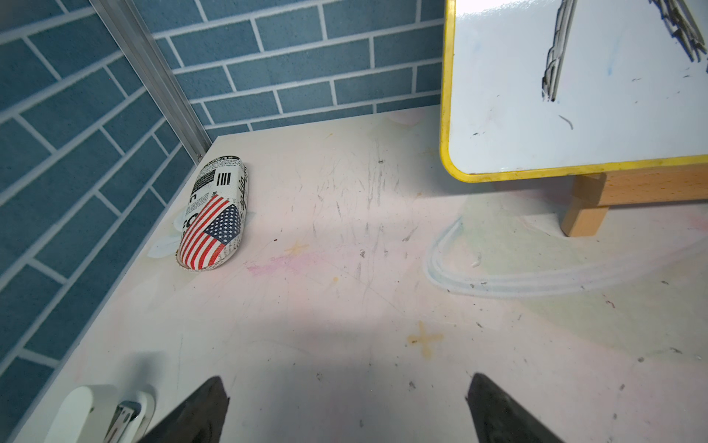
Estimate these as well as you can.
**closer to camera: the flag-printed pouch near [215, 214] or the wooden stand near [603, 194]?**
wooden stand

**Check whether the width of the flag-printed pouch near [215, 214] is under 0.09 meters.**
yes

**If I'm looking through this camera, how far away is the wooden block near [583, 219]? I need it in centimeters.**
18.4

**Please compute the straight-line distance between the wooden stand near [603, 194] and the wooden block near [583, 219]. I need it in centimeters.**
3.2

